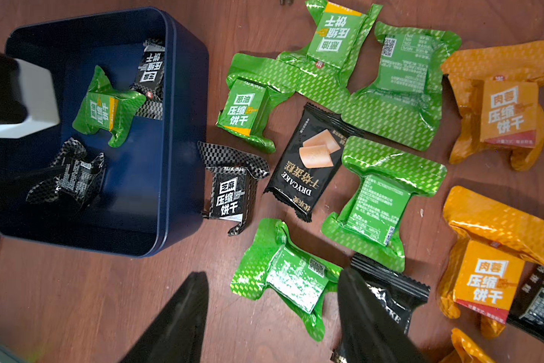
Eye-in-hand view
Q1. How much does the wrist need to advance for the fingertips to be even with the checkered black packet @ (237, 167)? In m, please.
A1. I'd say 0.123 m.

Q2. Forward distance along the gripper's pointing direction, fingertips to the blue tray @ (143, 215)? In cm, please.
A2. 13.6 cm from the fingertips.

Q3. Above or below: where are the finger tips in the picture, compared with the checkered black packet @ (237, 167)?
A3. The finger tips appear below the checkered black packet @ (237, 167) in the picture.

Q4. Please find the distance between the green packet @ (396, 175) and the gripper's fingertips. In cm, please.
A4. roughly 13.3 cm

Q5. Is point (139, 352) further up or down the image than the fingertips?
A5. In the image, point (139, 352) appears further down.

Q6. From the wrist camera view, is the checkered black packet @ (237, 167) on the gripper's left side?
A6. Yes

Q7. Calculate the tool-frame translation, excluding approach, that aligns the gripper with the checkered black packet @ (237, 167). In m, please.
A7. You'd move 0.036 m to the left and 0.026 m down.

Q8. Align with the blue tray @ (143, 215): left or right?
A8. Confirmed: left.

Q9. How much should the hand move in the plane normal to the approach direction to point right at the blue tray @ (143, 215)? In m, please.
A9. To line the gripper up with the blue tray @ (143, 215) in its own frame, it should move 0.136 m to the left and 0.086 m down.

